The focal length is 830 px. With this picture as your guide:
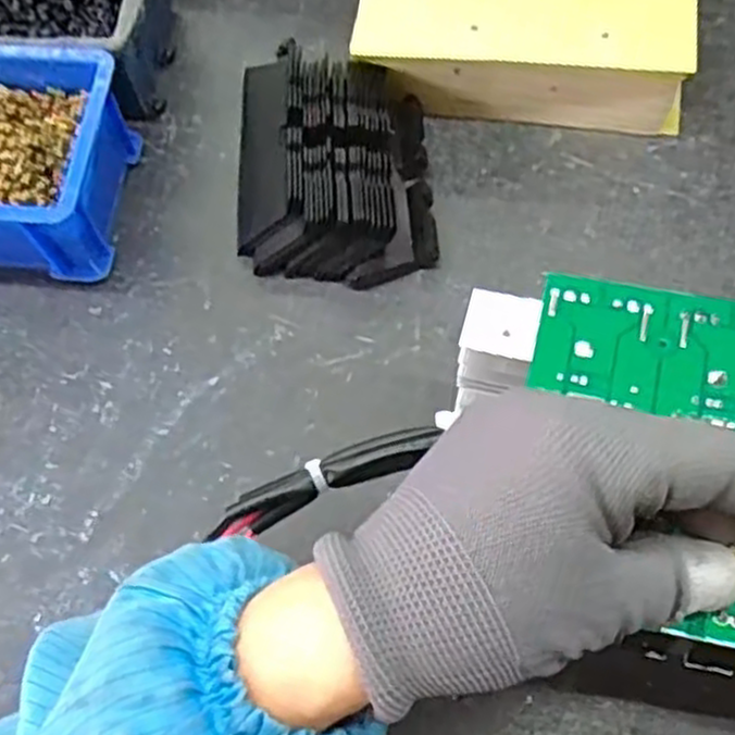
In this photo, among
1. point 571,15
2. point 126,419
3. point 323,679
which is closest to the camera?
point 323,679

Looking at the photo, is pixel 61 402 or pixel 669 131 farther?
pixel 669 131

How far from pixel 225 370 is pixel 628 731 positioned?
243 millimetres

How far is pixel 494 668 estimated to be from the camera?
20.3cm

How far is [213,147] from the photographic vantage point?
1.542ft

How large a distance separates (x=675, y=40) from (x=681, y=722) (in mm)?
321

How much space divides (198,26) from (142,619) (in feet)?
1.290

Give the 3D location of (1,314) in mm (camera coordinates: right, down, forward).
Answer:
(-180, -24, 421)

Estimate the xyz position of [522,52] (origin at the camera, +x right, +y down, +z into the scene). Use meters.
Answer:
(0.077, -0.153, 0.435)

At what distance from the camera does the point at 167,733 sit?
196mm

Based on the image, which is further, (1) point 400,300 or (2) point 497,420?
(1) point 400,300

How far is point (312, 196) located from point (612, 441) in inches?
9.52

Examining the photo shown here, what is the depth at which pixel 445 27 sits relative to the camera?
43.8 centimetres

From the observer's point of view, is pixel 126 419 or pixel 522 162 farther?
pixel 522 162

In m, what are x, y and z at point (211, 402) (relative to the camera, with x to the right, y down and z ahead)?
(-0.074, 0.018, 0.396)

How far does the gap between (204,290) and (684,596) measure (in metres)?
0.282

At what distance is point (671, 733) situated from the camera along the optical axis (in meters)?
0.311

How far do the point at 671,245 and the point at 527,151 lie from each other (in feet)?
0.300

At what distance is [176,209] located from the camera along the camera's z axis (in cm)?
45.3

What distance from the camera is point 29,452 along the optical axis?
15.23 inches

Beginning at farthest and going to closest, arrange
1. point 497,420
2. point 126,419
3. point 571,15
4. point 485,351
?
point 571,15
point 126,419
point 485,351
point 497,420

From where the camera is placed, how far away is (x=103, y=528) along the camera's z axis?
36.8cm

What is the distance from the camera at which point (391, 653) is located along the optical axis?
20.1 centimetres
